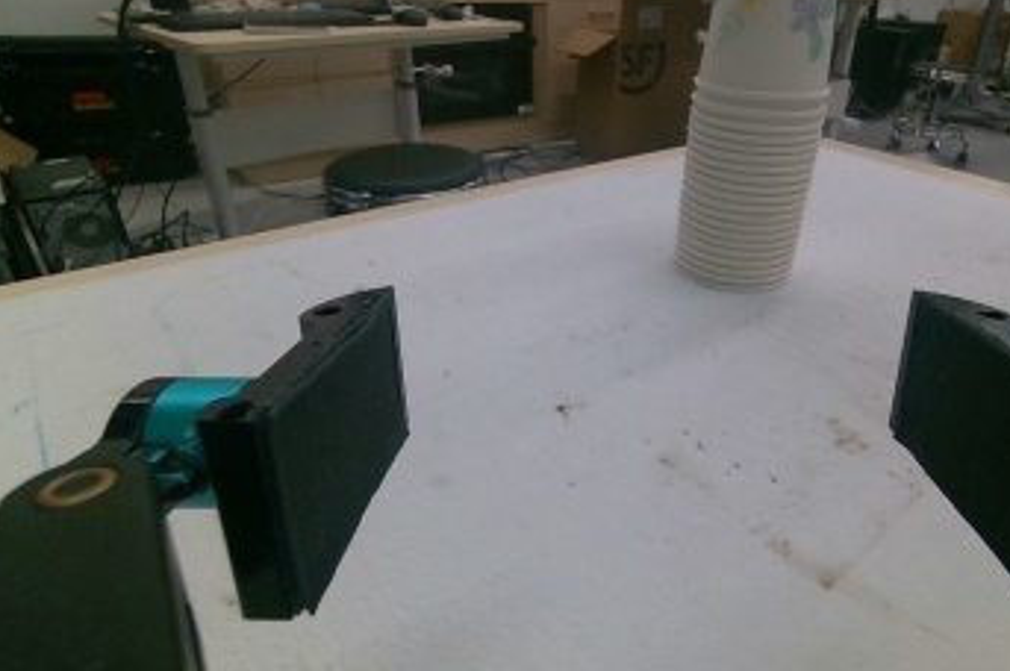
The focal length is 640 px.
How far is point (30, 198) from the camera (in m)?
1.274
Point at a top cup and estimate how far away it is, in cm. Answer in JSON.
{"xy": [772, 22], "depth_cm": 30.6}
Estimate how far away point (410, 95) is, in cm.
188.4
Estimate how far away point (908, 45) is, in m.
3.357
